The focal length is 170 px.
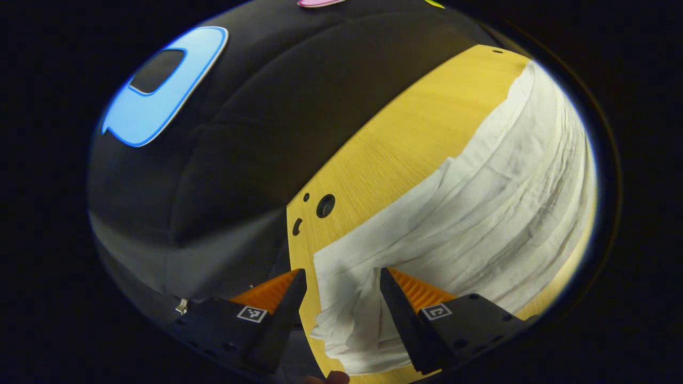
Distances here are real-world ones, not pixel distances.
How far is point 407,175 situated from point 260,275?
511mm

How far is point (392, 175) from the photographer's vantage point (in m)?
0.25

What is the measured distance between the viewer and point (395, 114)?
32.2 centimetres

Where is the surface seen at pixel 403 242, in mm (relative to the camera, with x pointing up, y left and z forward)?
(-61, -70, 179)

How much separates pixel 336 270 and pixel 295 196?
301 mm

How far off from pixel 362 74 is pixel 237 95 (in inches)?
8.98

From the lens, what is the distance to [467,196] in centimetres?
14.4

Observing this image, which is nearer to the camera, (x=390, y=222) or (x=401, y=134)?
(x=390, y=222)

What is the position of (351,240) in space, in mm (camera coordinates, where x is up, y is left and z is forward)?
(-75, -14, 240)

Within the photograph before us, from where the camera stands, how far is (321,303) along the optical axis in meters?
0.21

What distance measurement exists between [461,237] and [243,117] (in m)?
0.35

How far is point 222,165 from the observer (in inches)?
10.51

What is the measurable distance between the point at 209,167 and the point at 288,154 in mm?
170

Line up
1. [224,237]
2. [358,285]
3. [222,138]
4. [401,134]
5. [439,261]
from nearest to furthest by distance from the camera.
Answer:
[439,261], [358,285], [222,138], [401,134], [224,237]

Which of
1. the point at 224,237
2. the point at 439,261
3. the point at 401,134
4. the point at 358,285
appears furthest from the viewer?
the point at 224,237

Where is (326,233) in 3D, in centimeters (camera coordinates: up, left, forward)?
(-7.8, 2.6, 29.7)

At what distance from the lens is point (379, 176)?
275 mm

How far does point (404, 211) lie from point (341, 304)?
0.533 ft

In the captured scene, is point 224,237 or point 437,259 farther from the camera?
point 224,237

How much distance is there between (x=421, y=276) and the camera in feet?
0.46

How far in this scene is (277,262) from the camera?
1.544 feet

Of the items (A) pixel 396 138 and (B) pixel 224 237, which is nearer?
(A) pixel 396 138

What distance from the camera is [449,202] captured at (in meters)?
0.16
